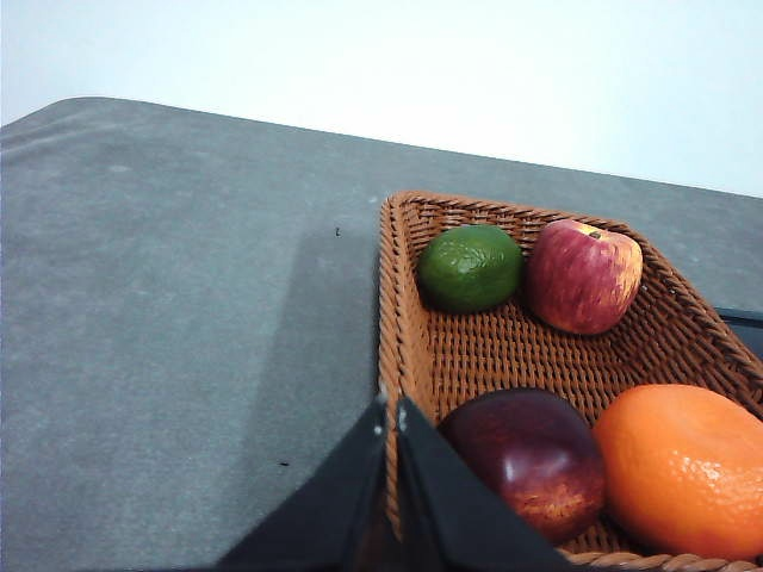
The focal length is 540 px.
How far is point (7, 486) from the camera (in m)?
0.224
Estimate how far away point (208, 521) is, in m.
0.226
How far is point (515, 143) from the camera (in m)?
0.726
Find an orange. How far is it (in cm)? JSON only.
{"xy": [682, 447], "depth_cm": 21.0}
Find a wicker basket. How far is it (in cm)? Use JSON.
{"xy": [441, 360], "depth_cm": 32.2}
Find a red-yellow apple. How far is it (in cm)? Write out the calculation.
Position in the image: (584, 267)
Opposite edges: (529, 264), (634, 294)
Size in the image = √((634 − 529)² + (294 − 264)²) = 109 px
Physical size ≈ 6.7 cm
Depth = focal length × physical size ÷ size in the image = 540 × 6.7 ÷ 109 = 33.2 cm
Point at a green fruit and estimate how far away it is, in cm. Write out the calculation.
Position in the image: (470, 265)
Opposite edges: (417, 269), (521, 269)
Size in the image = 521 − 417 = 104 px
Physical size ≈ 7.0 cm
Depth = focal length × physical size ÷ size in the image = 540 × 7.0 ÷ 104 = 36.3 cm
